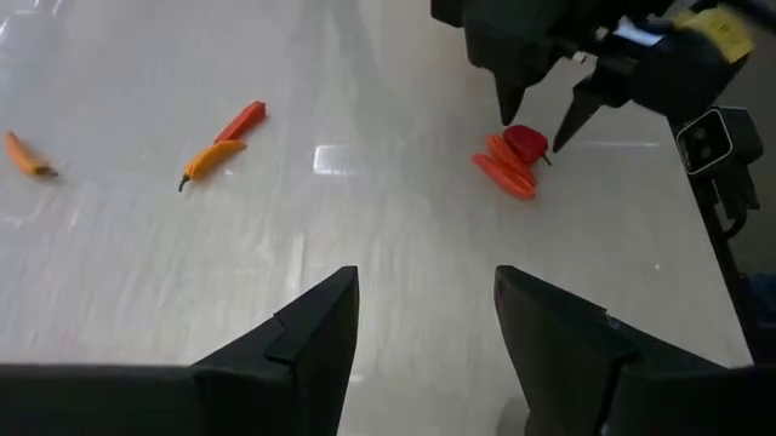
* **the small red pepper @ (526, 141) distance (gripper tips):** 24.9 cm.
